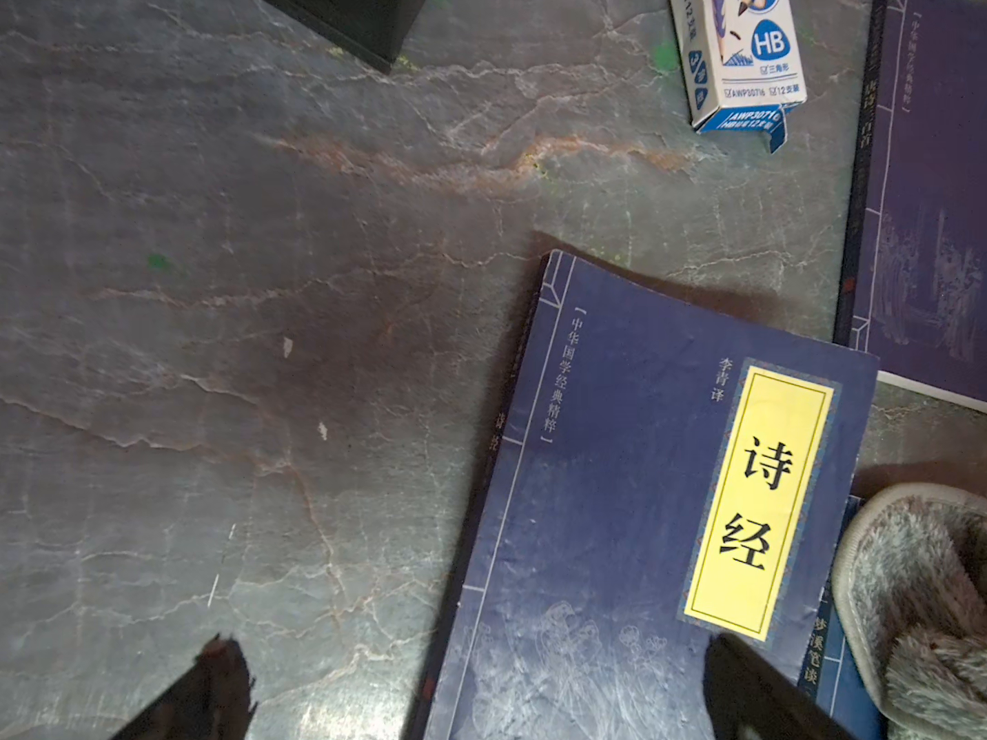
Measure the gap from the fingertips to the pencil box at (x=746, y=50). Roughly 240 millimetres.
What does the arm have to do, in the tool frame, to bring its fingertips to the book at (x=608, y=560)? Using the gripper's own axes, the move from the fingertips to the book at (x=608, y=560) is 49 millimetres right, 43 millimetres down and 69 millimetres forward.
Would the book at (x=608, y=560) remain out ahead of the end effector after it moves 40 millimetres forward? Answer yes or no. Yes.
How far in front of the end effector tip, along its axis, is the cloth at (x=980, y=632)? The cloth at (x=980, y=632) is 71 millimetres ahead.
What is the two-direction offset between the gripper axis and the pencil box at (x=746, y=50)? The gripper should go 113 millimetres right and 122 millimetres up.
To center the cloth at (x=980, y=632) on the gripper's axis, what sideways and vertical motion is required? The sideways and vertical offset from the gripper's axis to the cloth at (x=980, y=632) is 214 millimetres right and 85 millimetres down.
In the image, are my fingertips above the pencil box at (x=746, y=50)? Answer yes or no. No.
